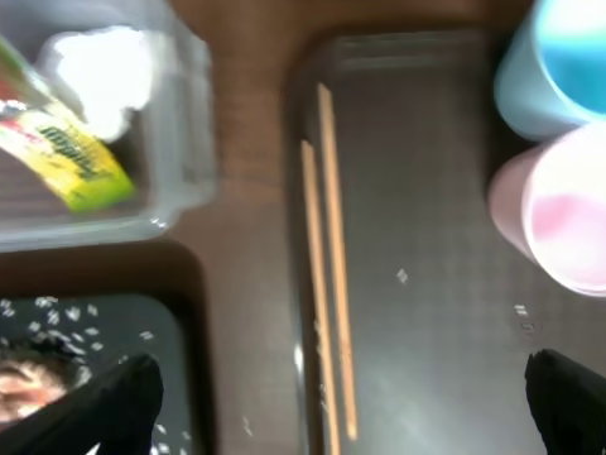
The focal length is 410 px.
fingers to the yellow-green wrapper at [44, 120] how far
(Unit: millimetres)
237
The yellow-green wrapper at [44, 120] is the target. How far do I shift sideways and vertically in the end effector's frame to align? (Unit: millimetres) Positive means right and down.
[-170, -25]
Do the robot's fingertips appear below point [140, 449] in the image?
no
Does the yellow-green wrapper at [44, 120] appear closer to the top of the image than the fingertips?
yes
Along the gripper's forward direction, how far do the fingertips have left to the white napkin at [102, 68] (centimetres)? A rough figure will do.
19
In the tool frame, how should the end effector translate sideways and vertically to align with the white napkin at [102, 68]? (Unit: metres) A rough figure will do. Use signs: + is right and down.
[-0.15, -0.05]
